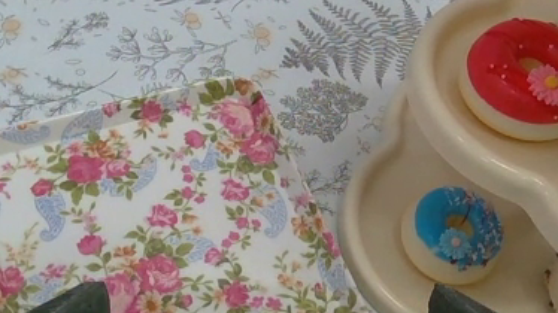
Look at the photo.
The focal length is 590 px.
Looking at this photo directly, which side of the picture is the blue donut seen at x=463, y=249 on, left or right?
Answer:
right
If the photo is rotated 90 degrees clockwise, which ends up farther right: the blue donut seen at x=463, y=249 or the red donut seen at x=549, y=93?
Answer:
the red donut
If you slide a card upward over the picture from the bottom, which of the blue donut seen at x=463, y=249 or the red donut seen at x=549, y=93 disappears sooner?
Answer:
the blue donut
